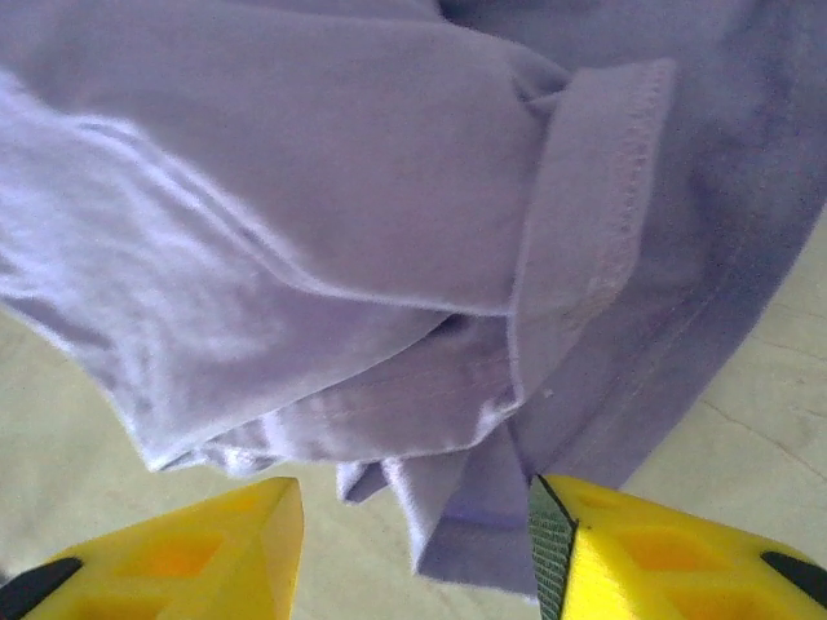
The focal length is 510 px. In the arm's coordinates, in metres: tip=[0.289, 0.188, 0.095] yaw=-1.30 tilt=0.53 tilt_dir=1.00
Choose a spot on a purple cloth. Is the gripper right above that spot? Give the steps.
Purple cloth: pixel (403, 248)
Spot straight below the gripper: (474, 434)
Error right in the image ≈ -0.013 m
Error up in the image ≈ 0.048 m
Image right, in the arm's axes = (cos(yaw), sin(yaw)) = (cos(-1.30), sin(-1.30)) = (0.267, -0.964)
Image up, in the arm's axes = (-sin(yaw), cos(yaw)) = (0.964, 0.267)
Move = error right × image right + error up × image up = -0.013 × (0.267, -0.964) + 0.048 × (0.964, 0.267) = (0.043, 0.025) m
Goal = tip + move = (0.289, 0.188) + (0.043, 0.025) = (0.332, 0.213) m
Length of the move = √(0.043² + 0.025²) = 0.050 m
Lined up (within 0.02 m)? 0.050 ≥ 0.02, so no
